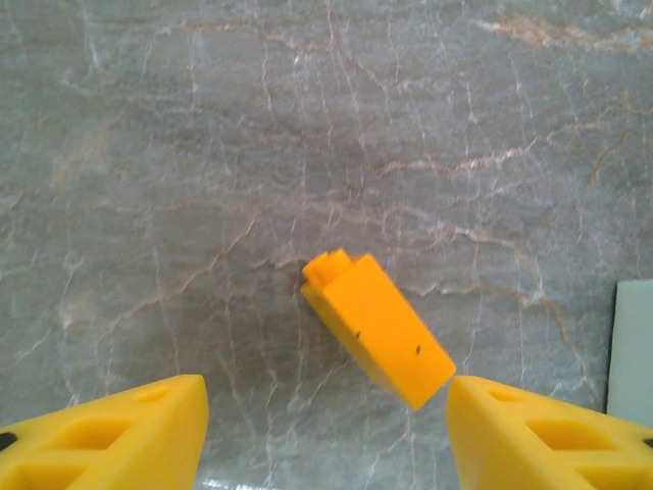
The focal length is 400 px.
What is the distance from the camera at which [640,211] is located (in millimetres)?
160

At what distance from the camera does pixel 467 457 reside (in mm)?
82

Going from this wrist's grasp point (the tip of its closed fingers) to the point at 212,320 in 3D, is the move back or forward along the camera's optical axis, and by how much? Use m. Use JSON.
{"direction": "forward", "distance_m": 0.025}

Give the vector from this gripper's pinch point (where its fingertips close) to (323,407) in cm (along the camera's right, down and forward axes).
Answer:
(0.0, 1.6, 3.1)

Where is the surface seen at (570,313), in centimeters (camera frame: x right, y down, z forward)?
(9.3, 2.5, 14.8)

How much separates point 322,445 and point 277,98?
11.0 centimetres

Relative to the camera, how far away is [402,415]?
0.427 feet

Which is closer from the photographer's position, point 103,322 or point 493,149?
point 103,322

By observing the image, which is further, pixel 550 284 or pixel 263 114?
pixel 550 284

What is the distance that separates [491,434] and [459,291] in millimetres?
72

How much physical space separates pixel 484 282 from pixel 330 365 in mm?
62

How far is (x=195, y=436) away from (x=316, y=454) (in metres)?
0.050

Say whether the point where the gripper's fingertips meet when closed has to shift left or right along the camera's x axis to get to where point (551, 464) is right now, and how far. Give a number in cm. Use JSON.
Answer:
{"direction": "right", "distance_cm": 3.1}

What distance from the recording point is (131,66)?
0.391 ft

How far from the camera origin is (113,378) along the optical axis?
0.112 m

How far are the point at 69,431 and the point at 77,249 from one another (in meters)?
0.059

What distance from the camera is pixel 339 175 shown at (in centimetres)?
13.2

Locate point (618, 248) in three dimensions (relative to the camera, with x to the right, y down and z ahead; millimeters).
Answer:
(116, 1, 156)

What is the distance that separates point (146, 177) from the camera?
0.386ft

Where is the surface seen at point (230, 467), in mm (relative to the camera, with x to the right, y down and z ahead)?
(-27, 65, 117)

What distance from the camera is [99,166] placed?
0.115m

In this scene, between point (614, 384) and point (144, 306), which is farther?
point (614, 384)

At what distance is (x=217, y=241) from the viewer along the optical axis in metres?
0.121

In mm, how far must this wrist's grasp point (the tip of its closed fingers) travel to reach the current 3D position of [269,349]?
33
